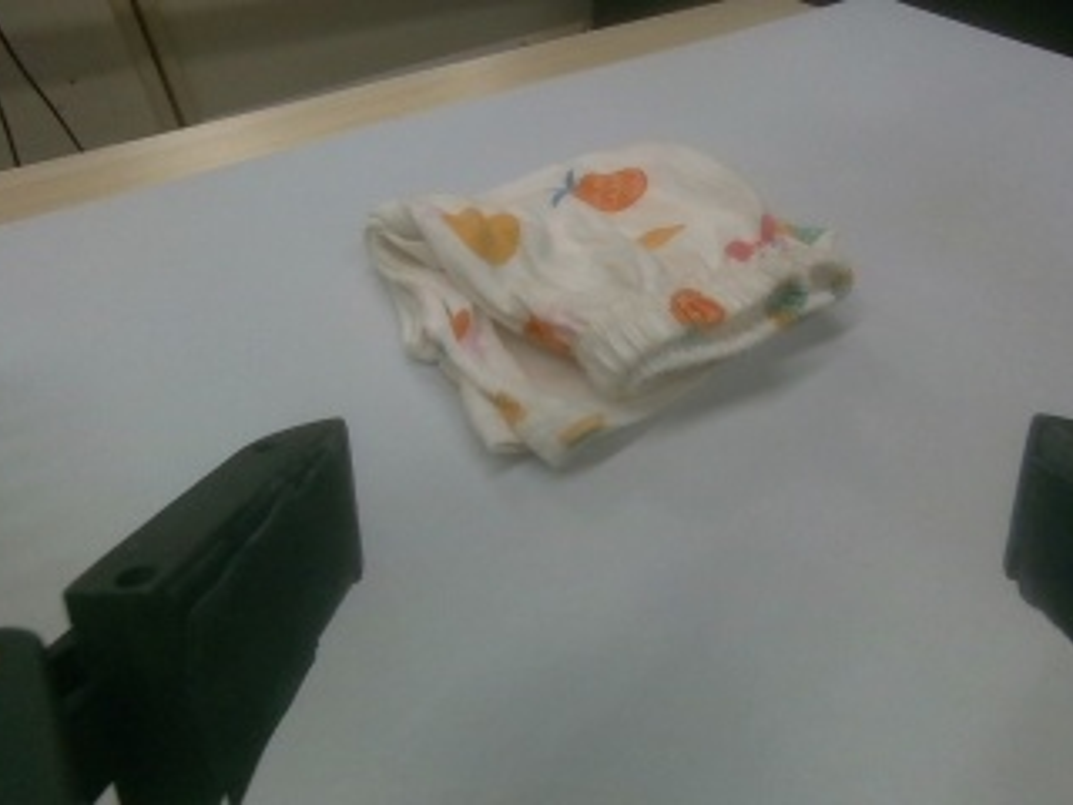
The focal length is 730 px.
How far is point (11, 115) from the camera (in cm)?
106.7
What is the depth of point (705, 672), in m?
0.17
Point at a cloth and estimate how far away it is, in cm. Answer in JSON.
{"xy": [585, 280], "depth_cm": 23.6}
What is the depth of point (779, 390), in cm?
23.9
